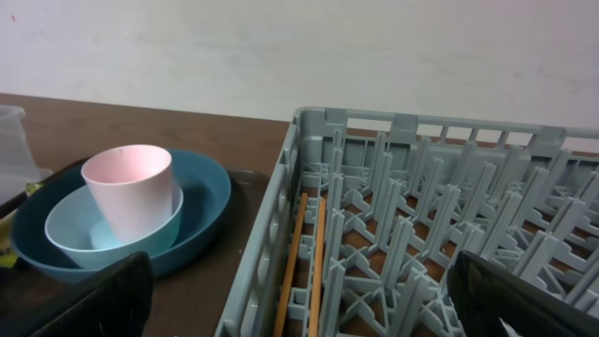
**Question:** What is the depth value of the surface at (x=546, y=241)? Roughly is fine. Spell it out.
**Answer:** Nine inches.

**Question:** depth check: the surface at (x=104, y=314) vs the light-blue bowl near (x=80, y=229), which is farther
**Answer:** The light-blue bowl near (x=80, y=229).

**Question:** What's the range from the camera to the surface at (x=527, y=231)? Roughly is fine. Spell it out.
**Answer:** Fourteen inches.

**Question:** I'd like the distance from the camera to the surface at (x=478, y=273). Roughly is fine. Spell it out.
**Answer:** Three inches.

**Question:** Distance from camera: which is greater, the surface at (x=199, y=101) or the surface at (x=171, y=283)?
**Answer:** The surface at (x=199, y=101).

